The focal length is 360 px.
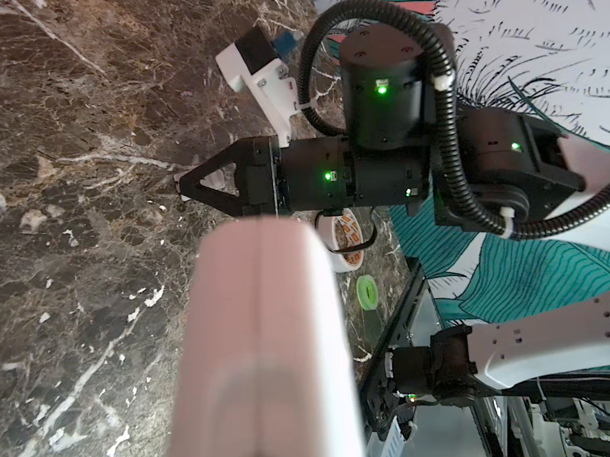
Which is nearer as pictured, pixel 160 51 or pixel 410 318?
pixel 160 51

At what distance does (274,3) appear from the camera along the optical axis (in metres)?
0.55

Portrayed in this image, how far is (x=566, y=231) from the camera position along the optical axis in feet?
0.81

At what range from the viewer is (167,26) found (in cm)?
35.7

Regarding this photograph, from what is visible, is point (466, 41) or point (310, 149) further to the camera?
point (466, 41)

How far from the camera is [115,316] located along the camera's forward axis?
26.1cm

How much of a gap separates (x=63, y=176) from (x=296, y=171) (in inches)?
6.68

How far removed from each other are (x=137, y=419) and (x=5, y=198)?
16.8cm

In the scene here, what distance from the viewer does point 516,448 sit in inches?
52.24

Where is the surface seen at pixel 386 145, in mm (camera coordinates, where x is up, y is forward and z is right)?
(52, 239, 53)

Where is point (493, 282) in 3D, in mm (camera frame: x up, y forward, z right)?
(-101, 789, 388)

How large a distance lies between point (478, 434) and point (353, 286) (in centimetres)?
59.0

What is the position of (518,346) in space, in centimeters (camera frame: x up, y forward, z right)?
(-12.5, 44.5, 24.4)

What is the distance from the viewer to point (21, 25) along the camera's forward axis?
0.24 m

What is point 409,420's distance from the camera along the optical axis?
61.6 centimetres

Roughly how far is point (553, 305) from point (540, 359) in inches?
15.73

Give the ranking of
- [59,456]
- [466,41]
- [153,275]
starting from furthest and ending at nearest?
[466,41] > [153,275] > [59,456]

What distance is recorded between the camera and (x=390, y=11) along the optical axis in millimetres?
199

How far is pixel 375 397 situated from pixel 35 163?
1.592 feet

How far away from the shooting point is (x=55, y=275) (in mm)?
233

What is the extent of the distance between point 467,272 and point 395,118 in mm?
670

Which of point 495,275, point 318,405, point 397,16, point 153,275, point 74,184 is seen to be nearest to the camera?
point 318,405

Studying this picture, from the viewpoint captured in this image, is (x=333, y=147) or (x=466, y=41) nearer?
(x=333, y=147)
